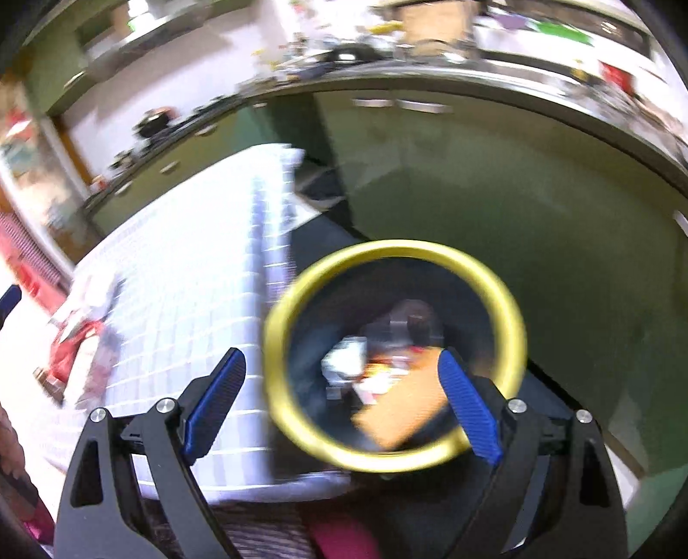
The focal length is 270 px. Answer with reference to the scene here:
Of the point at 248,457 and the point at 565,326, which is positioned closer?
the point at 248,457

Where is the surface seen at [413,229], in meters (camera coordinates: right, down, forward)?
(0.229, -0.165, 0.848)

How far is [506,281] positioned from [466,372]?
62.9 cm

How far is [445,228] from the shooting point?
69.9 cm

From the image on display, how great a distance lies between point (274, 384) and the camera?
0.215m

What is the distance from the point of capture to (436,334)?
317 millimetres

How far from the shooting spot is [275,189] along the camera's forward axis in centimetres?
40.5

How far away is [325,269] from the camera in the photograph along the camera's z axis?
0.966 ft

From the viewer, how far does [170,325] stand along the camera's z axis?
0.772 feet

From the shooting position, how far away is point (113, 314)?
286 mm

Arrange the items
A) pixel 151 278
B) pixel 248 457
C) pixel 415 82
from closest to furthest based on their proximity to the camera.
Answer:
pixel 248 457 < pixel 151 278 < pixel 415 82

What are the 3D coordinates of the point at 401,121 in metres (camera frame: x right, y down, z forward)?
(0.145, -0.393, 0.568)

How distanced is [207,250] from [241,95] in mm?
1805

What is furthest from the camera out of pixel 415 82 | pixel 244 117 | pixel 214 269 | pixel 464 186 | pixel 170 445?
pixel 244 117

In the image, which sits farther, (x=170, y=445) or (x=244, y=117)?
(x=244, y=117)

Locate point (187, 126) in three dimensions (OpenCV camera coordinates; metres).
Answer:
(-0.966, -0.953, 1.233)

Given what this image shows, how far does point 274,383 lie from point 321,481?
103mm

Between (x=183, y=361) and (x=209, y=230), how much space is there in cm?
20.2

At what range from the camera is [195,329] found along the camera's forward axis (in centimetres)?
22.3

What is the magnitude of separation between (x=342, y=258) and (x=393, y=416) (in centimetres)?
18.8

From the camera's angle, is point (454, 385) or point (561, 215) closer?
point (454, 385)

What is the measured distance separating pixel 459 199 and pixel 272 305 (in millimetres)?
516

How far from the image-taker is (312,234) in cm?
144.4
